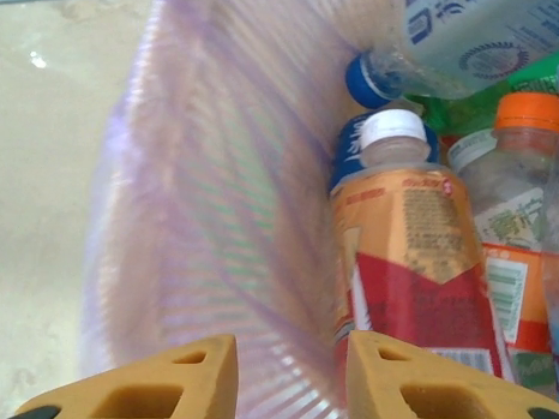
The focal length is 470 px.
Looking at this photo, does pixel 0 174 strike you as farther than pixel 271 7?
Yes

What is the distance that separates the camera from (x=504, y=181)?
218mm

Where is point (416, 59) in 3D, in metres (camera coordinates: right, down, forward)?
(0.063, -0.069, 0.211)

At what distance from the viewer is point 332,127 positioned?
25.6cm

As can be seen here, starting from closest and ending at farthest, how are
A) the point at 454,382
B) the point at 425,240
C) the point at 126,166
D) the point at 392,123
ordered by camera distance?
the point at 454,382, the point at 126,166, the point at 425,240, the point at 392,123

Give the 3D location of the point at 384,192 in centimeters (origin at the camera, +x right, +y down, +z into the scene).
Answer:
(4.1, -0.7, 18.5)

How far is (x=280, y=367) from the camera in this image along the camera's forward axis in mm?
177

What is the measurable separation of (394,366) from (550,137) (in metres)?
0.18

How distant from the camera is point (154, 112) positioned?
13.8cm

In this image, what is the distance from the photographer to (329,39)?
22.6 centimetres

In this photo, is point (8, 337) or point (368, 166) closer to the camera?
point (368, 166)

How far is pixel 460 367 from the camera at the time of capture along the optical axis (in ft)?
0.25

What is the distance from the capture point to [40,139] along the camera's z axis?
22.45 inches

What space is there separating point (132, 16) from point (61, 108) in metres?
0.14

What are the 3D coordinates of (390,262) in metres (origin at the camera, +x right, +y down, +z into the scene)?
(0.041, 0.019, 0.174)

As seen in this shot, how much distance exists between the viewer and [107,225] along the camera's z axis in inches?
5.15

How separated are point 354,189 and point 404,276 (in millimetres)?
44

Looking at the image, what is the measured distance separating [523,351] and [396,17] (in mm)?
159

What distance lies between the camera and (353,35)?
23.5cm

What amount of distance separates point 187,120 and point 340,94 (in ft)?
0.45

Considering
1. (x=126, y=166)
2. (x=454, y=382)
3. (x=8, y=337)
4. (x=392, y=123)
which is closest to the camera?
(x=454, y=382)

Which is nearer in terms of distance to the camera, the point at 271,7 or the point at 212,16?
the point at 212,16

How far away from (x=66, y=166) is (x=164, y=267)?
18.25 inches
